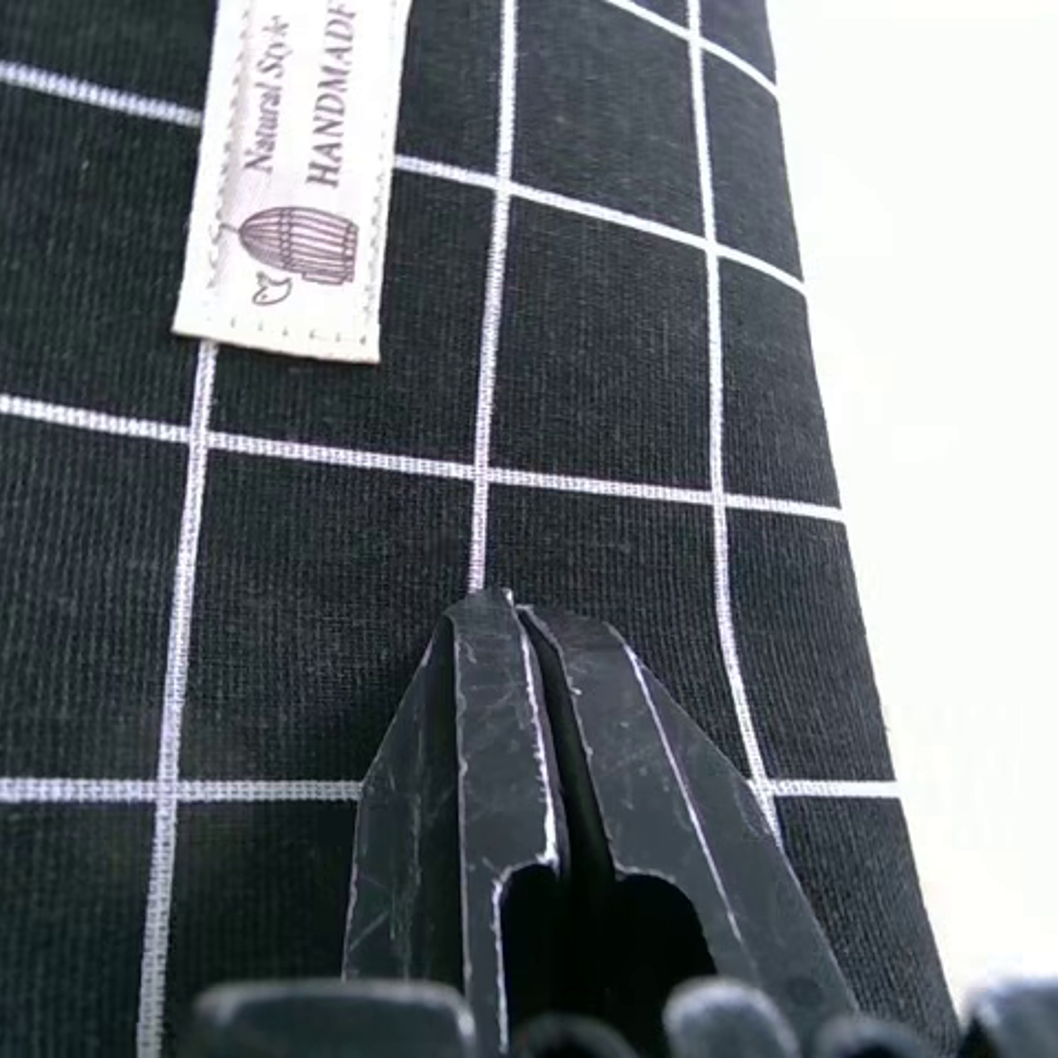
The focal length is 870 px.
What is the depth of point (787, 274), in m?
0.141
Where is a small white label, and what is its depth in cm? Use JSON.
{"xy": [296, 164], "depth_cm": 10.3}
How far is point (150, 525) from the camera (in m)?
0.091
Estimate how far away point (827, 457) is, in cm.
13.4
